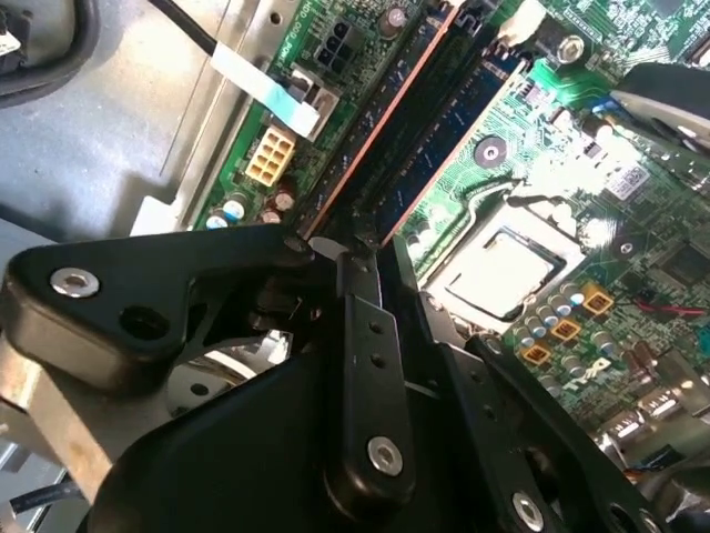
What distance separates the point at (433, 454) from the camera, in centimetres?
7.6 centimetres.
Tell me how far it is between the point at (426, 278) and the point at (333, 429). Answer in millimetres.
124 millimetres.
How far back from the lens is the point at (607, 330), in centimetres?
20.7 centimetres.
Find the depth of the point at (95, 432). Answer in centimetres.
6.1 centimetres.
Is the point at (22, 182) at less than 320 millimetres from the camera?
Yep.
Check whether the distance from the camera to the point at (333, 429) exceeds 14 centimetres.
Nope.
